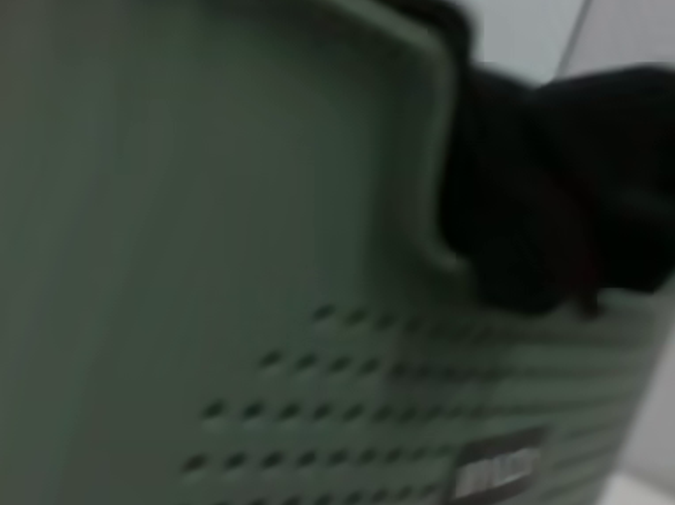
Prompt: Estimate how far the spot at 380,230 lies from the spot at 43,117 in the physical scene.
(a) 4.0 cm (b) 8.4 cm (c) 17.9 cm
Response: b

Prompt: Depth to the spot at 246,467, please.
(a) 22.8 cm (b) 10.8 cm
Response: a

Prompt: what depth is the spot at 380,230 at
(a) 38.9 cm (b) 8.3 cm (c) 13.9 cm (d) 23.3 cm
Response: d

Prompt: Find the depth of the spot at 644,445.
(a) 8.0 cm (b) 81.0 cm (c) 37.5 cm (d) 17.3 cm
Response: b

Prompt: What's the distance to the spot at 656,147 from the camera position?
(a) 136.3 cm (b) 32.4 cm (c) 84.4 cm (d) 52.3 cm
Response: b

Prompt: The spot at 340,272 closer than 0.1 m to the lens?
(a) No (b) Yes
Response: a

